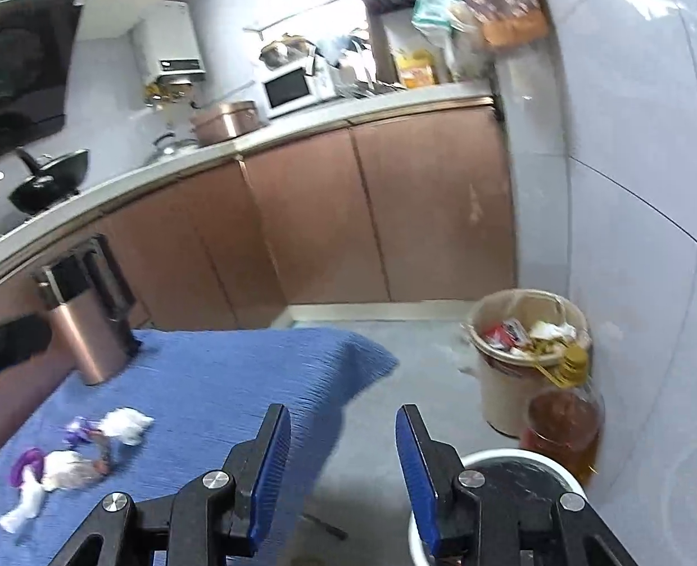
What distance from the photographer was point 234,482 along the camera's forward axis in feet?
0.235

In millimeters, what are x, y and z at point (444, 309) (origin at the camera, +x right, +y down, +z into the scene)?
(344, 92, 1210)

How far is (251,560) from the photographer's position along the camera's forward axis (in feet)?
0.685

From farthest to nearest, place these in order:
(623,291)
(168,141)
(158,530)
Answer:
(168,141) > (623,291) > (158,530)

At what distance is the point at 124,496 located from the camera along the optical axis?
58mm

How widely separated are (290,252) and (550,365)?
3.385ft

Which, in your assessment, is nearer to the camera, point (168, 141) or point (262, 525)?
point (262, 525)

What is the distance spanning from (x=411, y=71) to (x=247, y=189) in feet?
2.795

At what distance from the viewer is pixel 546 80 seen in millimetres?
611

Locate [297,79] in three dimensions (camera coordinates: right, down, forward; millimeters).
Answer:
(-244, -1012, 1483)

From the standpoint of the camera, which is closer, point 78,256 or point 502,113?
point 78,256

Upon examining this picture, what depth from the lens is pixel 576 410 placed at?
19.58 inches

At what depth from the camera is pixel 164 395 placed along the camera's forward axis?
42.0 cm

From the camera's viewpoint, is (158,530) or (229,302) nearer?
(158,530)

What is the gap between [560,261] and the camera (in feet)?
2.650

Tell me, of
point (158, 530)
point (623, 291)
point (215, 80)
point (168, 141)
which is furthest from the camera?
point (215, 80)

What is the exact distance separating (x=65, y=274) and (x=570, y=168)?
105.4cm

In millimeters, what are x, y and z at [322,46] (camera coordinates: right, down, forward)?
(-102, -1000, 1201)

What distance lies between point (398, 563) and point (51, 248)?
3.317ft

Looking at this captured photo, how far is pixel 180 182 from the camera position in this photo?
0.953m

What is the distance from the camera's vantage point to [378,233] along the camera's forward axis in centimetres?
116.5

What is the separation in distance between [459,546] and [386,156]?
1.076 m

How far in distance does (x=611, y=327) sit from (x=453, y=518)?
0.591m
